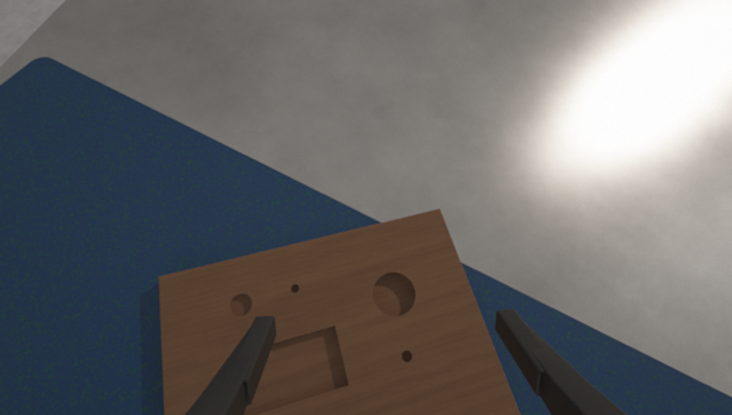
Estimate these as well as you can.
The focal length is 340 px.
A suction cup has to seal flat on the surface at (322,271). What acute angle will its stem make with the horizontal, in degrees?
90
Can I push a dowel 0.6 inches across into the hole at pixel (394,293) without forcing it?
yes
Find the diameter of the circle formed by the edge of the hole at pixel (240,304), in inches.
0.5
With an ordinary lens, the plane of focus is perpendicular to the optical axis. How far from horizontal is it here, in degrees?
24
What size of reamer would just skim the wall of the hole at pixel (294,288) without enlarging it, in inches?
0.2
